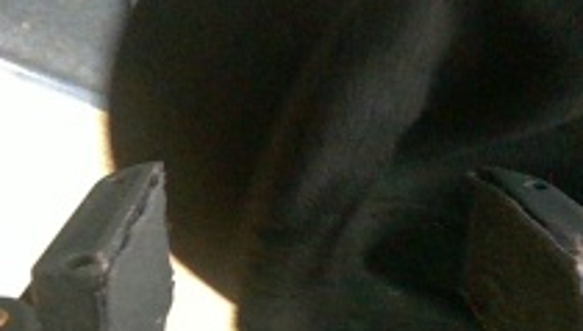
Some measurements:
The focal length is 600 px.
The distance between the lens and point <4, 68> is 1234 millimetres.
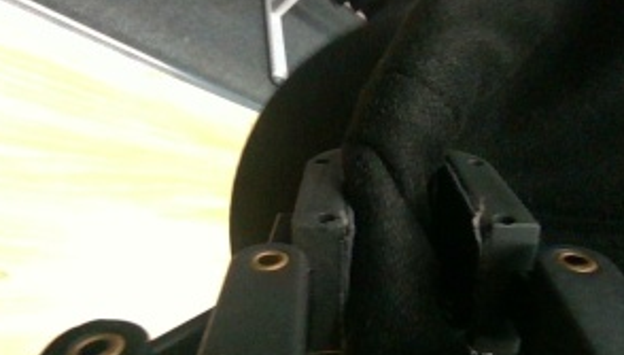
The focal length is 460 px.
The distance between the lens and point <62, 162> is 326 millimetres.
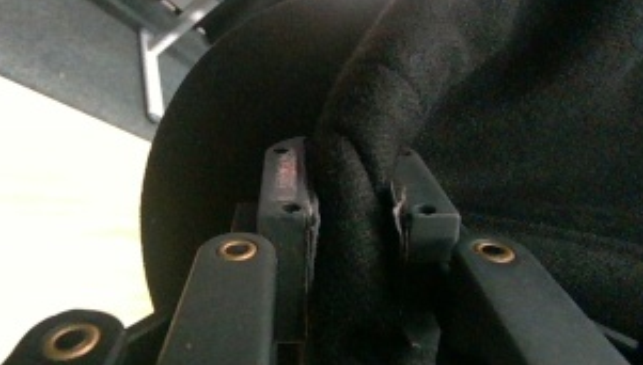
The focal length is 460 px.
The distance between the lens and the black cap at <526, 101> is 137 millimetres.
